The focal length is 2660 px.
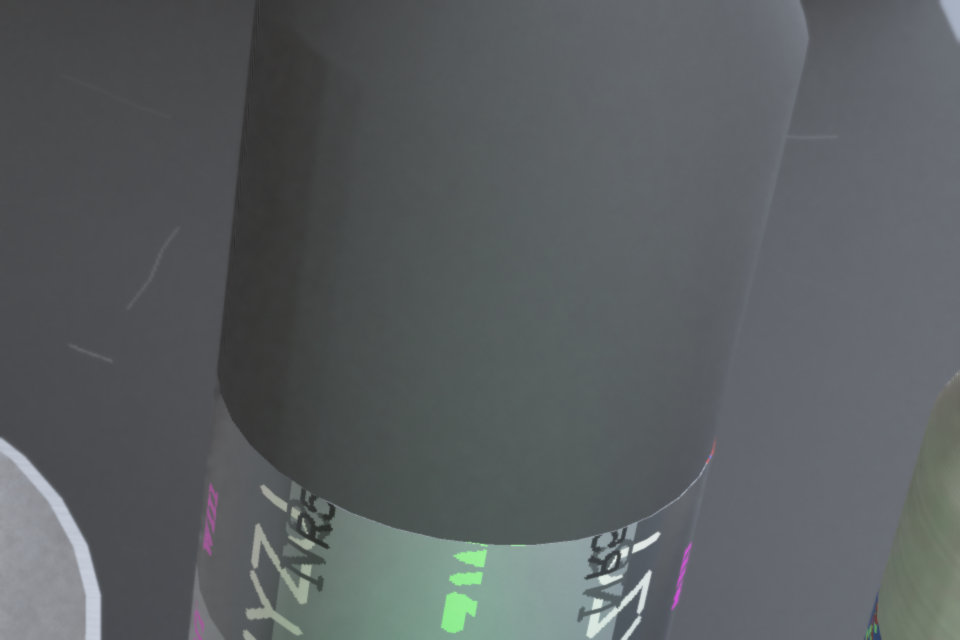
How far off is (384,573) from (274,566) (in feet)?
0.075

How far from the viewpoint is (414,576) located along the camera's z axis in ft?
1.424

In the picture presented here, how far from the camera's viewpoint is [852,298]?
0.799 metres

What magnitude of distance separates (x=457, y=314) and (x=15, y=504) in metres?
0.210

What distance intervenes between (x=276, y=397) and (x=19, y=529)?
0.170m

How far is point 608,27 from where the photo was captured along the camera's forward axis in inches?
15.20

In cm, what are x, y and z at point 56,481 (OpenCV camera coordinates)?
(-10.7, 4.1, 67.5)

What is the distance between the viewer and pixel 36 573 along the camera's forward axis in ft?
1.893

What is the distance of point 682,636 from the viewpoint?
65.9 cm

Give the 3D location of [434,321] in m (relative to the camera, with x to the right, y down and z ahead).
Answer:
(-0.007, 0.000, 0.407)

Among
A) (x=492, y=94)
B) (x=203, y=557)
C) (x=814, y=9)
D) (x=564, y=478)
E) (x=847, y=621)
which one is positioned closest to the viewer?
(x=492, y=94)

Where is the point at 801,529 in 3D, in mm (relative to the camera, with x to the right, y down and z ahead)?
(85, 55, 701)

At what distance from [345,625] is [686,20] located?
121mm

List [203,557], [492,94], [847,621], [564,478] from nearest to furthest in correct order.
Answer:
[492,94] < [564,478] < [203,557] < [847,621]

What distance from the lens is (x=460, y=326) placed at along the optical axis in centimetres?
40.6

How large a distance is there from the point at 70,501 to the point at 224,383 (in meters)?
0.229

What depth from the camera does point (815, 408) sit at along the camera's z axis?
0.748 metres

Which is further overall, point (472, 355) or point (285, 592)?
point (285, 592)

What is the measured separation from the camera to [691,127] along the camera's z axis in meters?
0.393

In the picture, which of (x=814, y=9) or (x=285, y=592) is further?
(x=814, y=9)

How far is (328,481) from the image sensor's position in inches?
16.97

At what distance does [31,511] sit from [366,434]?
180mm
